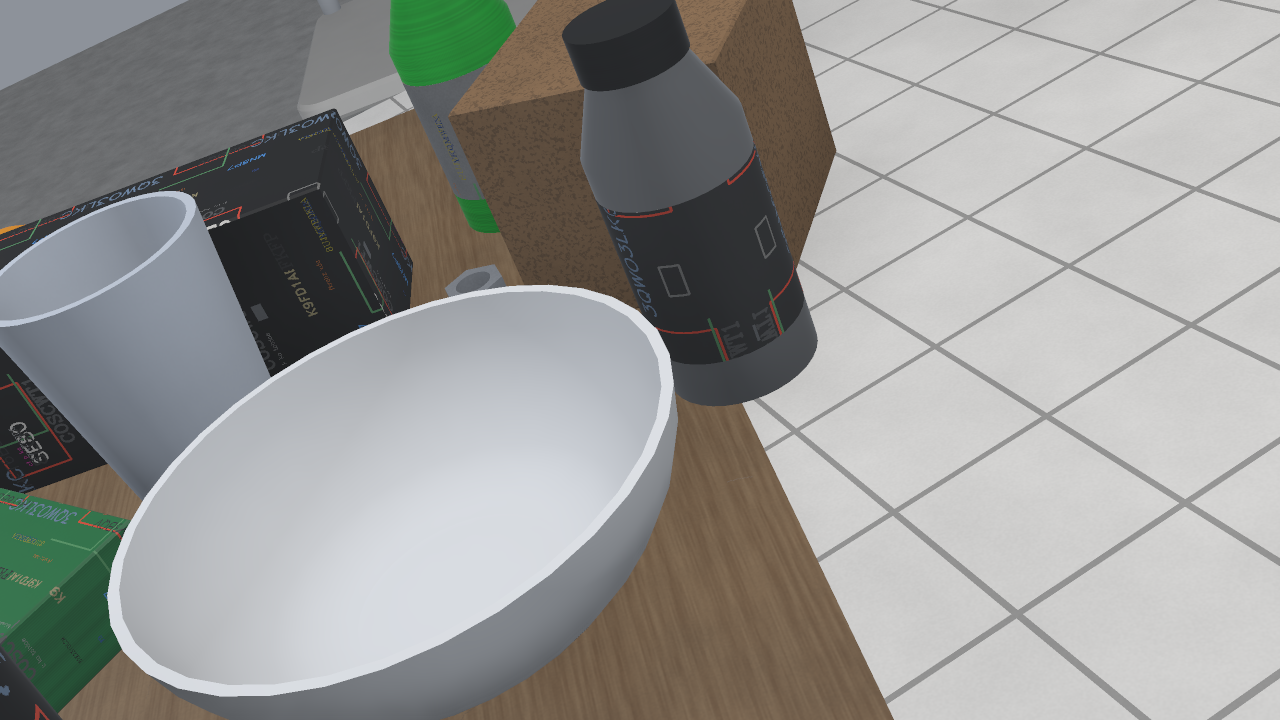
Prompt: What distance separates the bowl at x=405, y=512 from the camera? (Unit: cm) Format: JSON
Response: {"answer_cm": 39.4}

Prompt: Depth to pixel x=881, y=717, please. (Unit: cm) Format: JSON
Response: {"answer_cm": 28.9}

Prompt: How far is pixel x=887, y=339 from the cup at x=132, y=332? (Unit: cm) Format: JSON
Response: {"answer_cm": 20.9}

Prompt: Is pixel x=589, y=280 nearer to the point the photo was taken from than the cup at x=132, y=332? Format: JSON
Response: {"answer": false}

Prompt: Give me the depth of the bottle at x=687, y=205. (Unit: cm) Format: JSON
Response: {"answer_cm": 36.0}

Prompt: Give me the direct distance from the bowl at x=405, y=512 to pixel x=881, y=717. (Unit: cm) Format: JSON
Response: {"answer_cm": 15.9}

